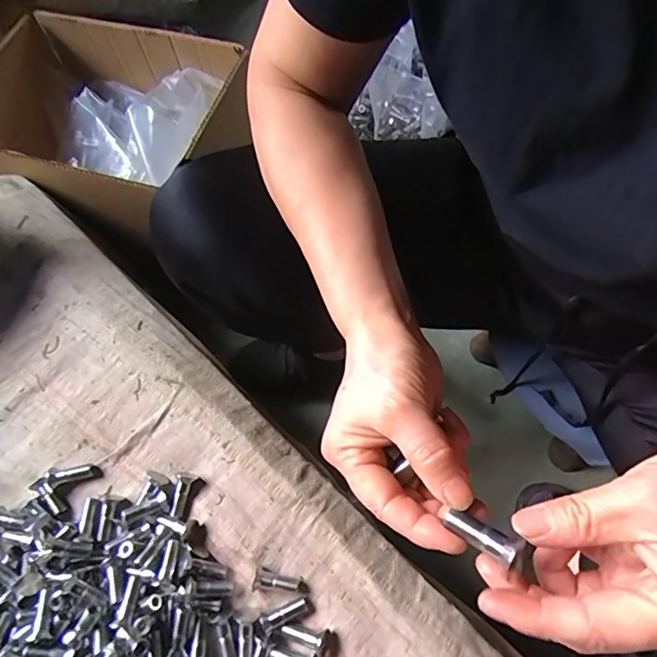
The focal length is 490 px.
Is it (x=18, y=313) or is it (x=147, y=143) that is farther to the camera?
(x=147, y=143)

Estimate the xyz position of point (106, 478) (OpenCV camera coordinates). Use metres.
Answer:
(-0.194, 0.131, 0.430)

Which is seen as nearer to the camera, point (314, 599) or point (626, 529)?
point (626, 529)

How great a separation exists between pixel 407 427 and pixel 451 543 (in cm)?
5.7

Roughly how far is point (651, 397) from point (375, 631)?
286mm

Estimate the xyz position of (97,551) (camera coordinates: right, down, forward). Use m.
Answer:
(-0.188, 0.182, 0.403)

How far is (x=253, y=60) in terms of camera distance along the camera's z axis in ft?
1.114

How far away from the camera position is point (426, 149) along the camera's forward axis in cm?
48.6

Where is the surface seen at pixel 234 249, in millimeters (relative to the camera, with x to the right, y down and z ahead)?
(-72, -61, 378)

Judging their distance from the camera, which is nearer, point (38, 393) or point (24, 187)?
point (38, 393)

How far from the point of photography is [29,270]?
0.509 metres

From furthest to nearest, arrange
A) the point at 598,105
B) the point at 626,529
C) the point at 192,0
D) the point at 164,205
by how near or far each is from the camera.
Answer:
the point at 192,0
the point at 164,205
the point at 598,105
the point at 626,529

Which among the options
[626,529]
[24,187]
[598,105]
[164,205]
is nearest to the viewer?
[626,529]

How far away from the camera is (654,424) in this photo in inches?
15.42

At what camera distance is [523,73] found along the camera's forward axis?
22.3cm

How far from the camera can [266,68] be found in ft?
1.087

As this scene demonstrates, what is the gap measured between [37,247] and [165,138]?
0.911 feet

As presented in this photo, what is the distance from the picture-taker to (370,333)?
271mm

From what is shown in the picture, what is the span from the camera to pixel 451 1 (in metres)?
0.232

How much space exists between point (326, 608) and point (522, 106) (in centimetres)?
36.1

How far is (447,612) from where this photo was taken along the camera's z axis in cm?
37.4

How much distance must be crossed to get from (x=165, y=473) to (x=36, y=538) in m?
0.110

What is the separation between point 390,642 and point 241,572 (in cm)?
12.4
